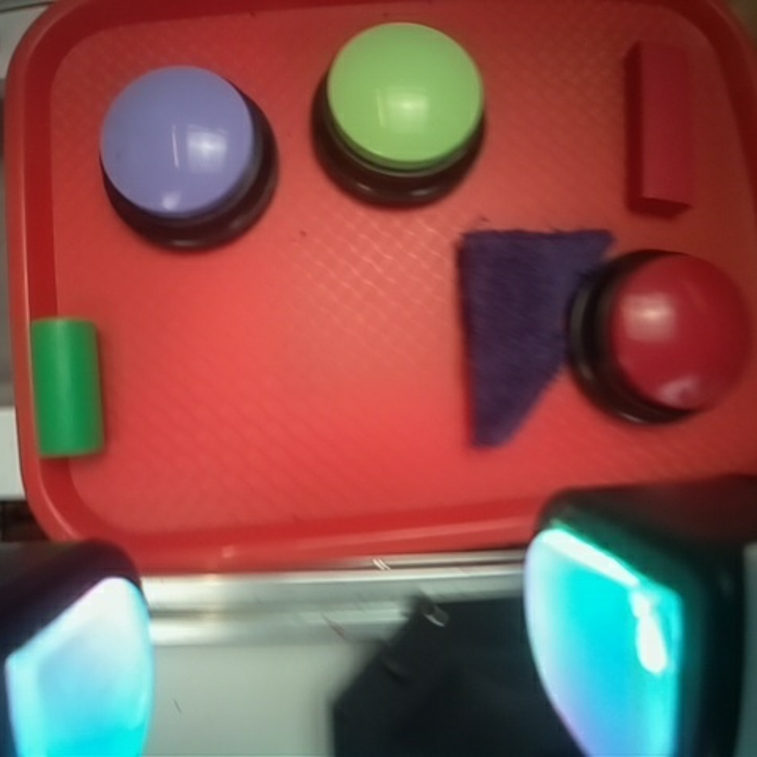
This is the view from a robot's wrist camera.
**What size is the cylinder at 67,387 along its longest edge? Roughly is fine.**
Estimated 0.06 meters.

**the cylinder at 67,387 how wide
Roughly is fine.**
0.03 meters wide.

**Length of the straight line joining the green button at 401,106 and the cylinder at 67,387? Roughly is fine.**
0.20 meters or so.

